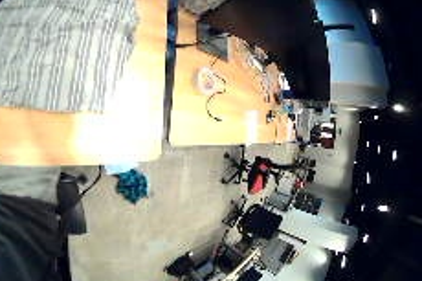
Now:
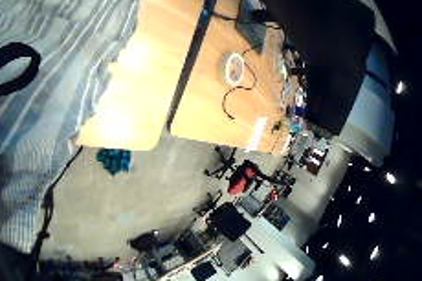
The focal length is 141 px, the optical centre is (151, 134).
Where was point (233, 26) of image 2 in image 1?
[196, 48]
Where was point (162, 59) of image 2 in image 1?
[148, 93]
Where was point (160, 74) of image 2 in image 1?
[149, 103]
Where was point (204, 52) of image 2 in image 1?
[178, 77]
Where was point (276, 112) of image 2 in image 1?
[263, 103]
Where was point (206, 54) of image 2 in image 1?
[180, 78]
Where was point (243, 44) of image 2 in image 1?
[208, 59]
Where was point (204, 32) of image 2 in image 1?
[173, 63]
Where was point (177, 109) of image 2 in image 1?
[170, 125]
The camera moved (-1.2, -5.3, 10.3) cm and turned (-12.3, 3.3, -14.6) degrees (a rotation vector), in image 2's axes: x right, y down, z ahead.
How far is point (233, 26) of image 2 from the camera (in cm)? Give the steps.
Same point in image 1: (196, 48)
Lens distortion: too large to triangulate
Depth ≈ 35.6 cm
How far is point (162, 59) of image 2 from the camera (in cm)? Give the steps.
Same point in image 1: (148, 93)
Lens distortion: too large to triangulate
Depth ≈ 27.5 cm
